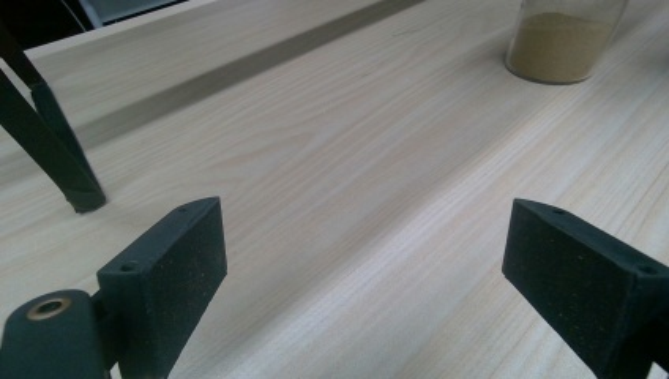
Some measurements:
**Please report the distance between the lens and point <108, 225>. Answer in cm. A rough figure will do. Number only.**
15

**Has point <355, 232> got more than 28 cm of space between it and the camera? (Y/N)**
N.

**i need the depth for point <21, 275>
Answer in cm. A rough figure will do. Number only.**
14

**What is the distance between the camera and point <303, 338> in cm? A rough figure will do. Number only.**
11

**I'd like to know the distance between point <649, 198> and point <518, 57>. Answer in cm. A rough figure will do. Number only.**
12

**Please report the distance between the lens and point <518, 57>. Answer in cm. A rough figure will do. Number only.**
22

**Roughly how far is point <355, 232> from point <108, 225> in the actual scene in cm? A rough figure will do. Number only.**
11

